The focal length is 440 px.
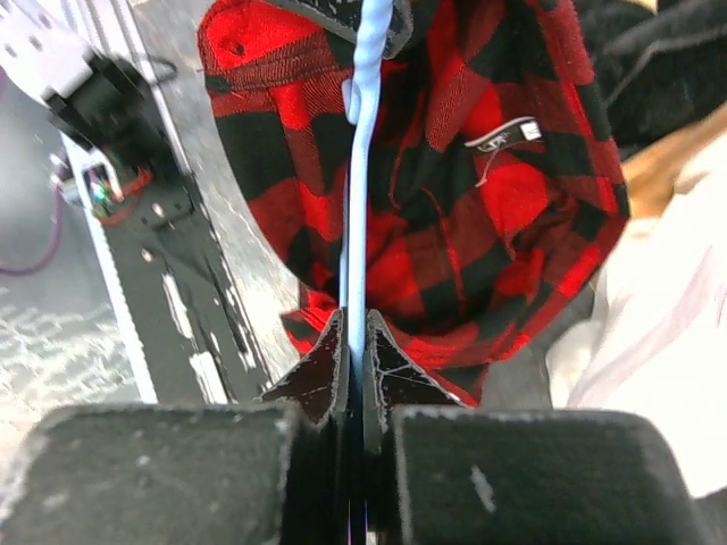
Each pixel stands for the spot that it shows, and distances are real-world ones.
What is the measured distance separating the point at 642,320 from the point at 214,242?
41.1 centimetres

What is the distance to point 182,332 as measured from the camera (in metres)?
0.464

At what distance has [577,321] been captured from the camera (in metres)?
0.455

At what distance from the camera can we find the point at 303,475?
0.038 meters

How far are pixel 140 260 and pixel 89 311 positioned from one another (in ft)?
0.247

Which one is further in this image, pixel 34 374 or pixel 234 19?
pixel 34 374

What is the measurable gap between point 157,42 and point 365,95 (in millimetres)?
591

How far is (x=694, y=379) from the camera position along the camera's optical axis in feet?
0.654

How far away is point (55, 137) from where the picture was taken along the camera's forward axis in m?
0.526

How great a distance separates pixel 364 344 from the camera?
11.0 centimetres

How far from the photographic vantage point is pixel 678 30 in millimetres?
359

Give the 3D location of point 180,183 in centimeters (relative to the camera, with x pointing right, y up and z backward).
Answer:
(-20.9, 10.3, -50.3)

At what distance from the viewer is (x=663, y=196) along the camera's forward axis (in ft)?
1.550

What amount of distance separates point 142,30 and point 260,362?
0.456 m

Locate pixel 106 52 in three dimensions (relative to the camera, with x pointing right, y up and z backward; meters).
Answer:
(-0.327, 0.281, -0.557)

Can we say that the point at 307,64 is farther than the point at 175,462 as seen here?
Yes

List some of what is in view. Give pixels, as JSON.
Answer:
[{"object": "hanger", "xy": [364, 172]}]

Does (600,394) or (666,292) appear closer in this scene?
(600,394)
